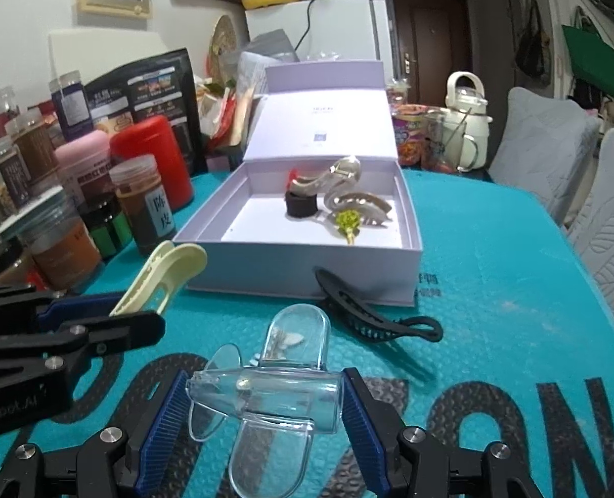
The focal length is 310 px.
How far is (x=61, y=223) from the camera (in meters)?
0.277

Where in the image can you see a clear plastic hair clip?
[270, 401]

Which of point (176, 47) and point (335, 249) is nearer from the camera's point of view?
point (335, 249)

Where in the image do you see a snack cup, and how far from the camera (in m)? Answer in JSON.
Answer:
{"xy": [409, 133], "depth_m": 0.538}

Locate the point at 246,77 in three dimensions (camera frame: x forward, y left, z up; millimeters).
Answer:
(641, 126, 407)

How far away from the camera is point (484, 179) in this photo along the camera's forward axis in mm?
529

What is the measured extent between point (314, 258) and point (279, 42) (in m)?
0.614

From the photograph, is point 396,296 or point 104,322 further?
point 396,296

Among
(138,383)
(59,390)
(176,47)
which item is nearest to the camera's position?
(59,390)

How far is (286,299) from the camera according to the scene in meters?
0.277

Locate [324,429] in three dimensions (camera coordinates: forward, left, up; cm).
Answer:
(8.8, -0.7, -5.7)

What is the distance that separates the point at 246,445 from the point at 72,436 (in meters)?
0.188

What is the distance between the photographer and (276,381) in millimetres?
93

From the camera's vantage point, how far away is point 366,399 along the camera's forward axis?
0.292 feet

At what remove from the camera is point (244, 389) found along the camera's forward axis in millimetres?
94

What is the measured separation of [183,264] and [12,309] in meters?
0.101

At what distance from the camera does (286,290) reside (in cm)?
27.5

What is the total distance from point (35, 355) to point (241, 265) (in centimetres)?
20.0

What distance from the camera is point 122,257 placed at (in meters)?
0.366
